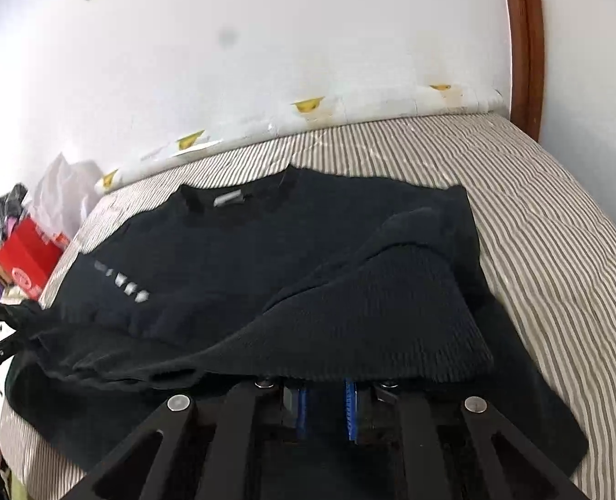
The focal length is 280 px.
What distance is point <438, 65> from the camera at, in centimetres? About 40.3 cm.
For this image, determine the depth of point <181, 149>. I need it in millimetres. About 494 mm.
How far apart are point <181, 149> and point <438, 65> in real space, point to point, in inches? About 20.2 in.
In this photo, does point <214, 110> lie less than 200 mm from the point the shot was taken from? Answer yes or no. No.
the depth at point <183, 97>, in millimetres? About 471 mm.
